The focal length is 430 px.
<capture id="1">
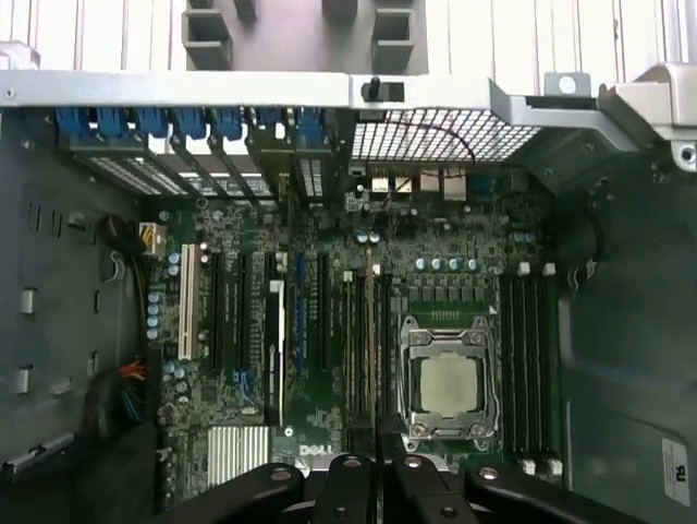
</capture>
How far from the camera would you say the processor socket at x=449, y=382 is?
32.7 centimeters.
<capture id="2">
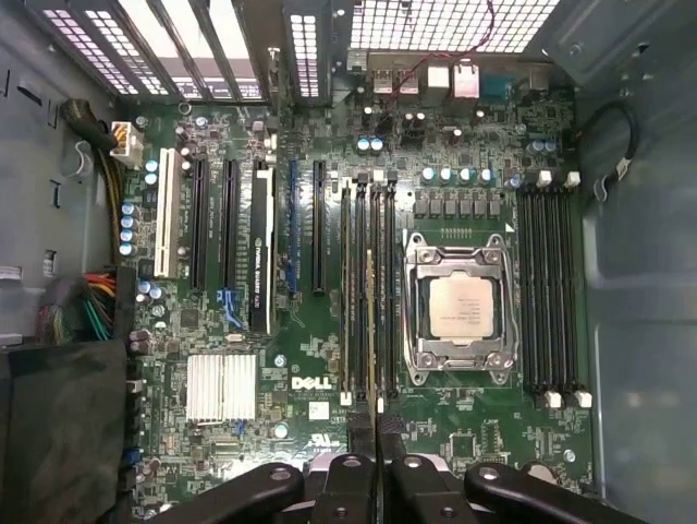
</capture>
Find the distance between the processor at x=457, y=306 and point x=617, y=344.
10.1 centimeters.
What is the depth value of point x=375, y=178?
29.5 centimeters.
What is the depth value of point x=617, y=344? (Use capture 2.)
27.0 centimeters.
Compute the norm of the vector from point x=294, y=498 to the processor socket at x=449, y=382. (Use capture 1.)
24.2 centimeters.
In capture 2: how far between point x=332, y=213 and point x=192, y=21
13.8 centimeters.
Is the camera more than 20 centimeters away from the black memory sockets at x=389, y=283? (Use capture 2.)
Yes.
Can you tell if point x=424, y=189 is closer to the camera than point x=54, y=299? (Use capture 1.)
No.
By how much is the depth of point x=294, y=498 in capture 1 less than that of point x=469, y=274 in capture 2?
18.8 centimeters.
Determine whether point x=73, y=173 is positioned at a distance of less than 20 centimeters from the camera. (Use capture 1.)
No.
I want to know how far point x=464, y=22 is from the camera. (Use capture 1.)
38.3 centimeters.
